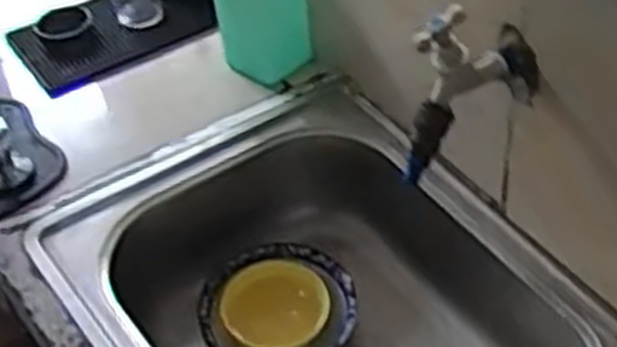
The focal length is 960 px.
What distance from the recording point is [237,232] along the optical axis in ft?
3.886

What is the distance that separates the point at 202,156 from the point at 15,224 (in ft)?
0.707

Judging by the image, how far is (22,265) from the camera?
1061 millimetres

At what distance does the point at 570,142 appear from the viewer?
959 millimetres

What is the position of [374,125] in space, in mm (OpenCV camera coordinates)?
(82, -59, 1178)

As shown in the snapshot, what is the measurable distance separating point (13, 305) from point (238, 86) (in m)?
0.421

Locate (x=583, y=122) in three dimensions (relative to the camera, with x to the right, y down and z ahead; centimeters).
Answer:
(27.6, -5.2, 93.5)

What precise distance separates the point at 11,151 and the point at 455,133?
1.697 ft

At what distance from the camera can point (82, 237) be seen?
1.100 m

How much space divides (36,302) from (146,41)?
443 mm

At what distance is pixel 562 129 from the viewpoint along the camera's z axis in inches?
37.37

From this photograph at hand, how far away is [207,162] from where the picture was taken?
1162 millimetres

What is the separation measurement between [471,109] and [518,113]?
0.156 ft

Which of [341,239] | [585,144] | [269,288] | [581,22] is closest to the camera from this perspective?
[581,22]

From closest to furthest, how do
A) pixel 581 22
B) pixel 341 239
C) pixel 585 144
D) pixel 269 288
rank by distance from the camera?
pixel 581 22, pixel 585 144, pixel 269 288, pixel 341 239

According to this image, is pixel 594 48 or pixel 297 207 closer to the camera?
pixel 594 48

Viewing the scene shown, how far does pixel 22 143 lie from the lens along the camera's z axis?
3.926ft

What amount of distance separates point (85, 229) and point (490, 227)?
0.446m

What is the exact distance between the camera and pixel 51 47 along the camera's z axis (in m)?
1.330

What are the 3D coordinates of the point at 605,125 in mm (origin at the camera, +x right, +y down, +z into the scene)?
(297, -49, 931)

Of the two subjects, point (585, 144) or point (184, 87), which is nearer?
point (585, 144)

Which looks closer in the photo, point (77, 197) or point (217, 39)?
point (77, 197)

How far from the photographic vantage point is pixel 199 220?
117.2cm
